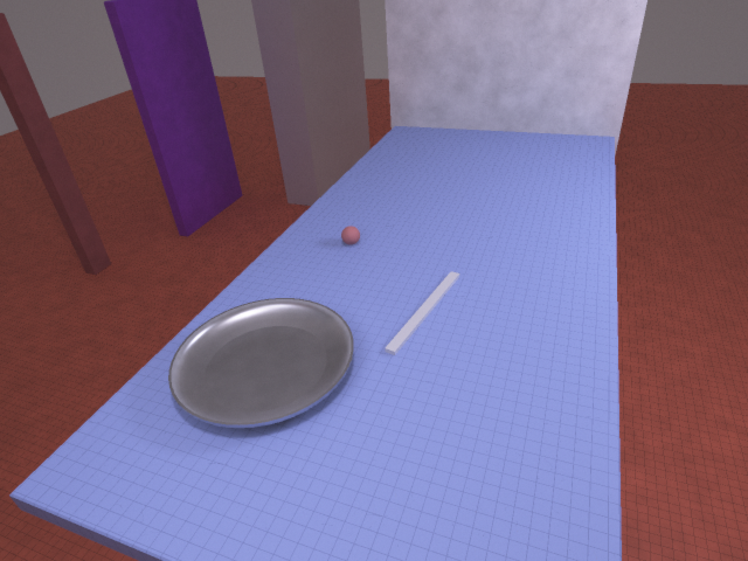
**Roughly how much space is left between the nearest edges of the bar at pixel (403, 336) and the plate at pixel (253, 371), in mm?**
43 mm

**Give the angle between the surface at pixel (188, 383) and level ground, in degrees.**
22 degrees

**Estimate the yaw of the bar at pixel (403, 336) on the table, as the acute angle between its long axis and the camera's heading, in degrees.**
35 degrees

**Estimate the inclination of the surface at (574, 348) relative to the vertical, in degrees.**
90 degrees

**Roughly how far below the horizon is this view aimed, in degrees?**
34 degrees

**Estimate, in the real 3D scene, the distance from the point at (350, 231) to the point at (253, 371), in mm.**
331 mm

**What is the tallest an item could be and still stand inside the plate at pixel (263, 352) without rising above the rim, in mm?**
22 mm

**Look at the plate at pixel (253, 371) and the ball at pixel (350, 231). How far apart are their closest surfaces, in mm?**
191 mm

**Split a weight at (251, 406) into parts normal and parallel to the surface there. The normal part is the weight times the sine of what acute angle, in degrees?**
89 degrees

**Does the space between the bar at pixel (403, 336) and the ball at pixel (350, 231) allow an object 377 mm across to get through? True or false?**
false

